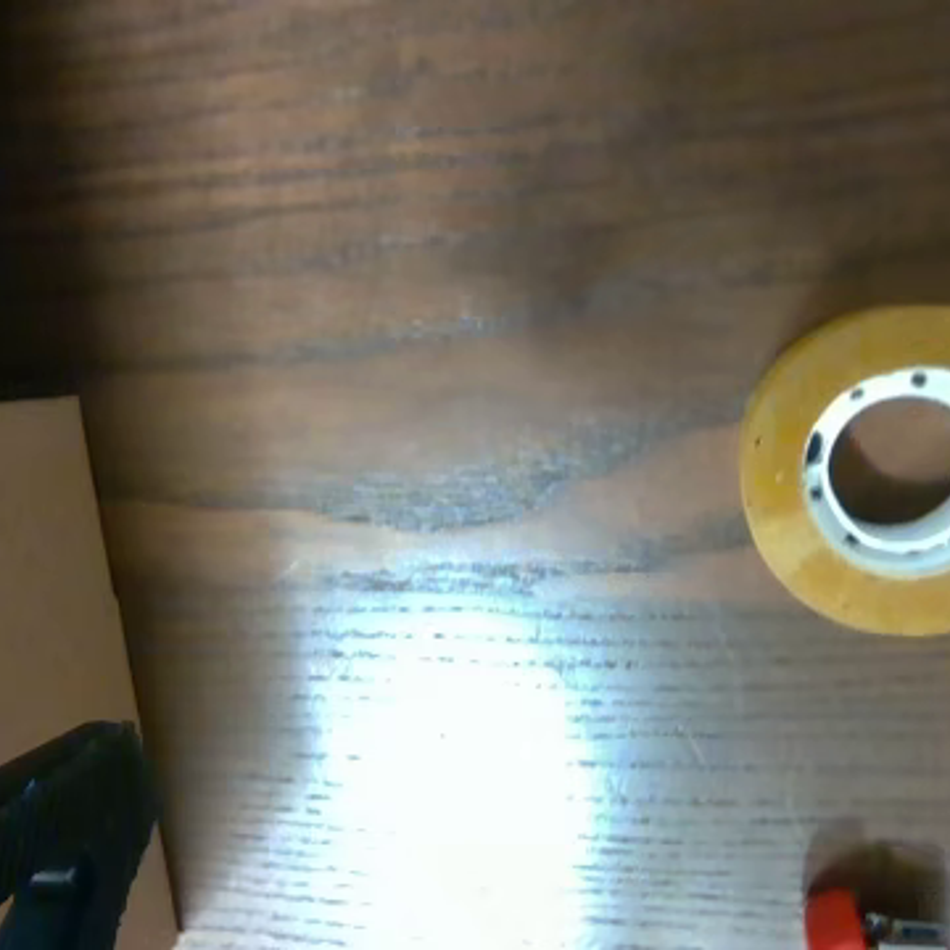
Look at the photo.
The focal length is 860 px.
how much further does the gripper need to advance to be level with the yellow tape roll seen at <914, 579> 0.051 m forward.
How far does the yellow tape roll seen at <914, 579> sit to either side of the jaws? From here, 0.060 m right.
